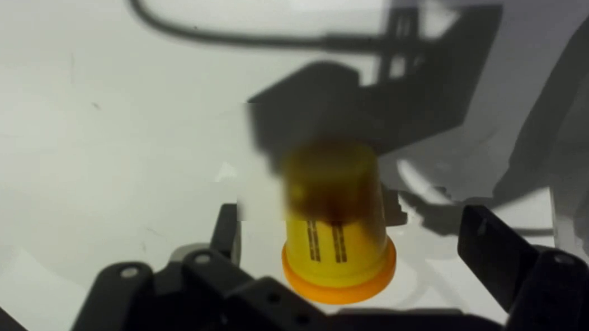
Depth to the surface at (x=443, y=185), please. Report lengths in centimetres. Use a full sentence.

From the viewpoint of this photo, the surface at (x=443, y=185) is 19.1 cm away.

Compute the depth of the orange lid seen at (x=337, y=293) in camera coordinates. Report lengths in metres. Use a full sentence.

Looking through the camera, the orange lid seen at (x=337, y=293) is about 0.169 m away.

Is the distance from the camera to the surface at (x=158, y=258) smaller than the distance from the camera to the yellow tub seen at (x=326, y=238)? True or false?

false

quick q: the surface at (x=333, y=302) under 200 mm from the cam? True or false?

true

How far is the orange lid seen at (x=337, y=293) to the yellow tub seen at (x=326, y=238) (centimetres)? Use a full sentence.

The yellow tub seen at (x=326, y=238) lies at a distance from the orange lid seen at (x=337, y=293) of about 2.7 cm.

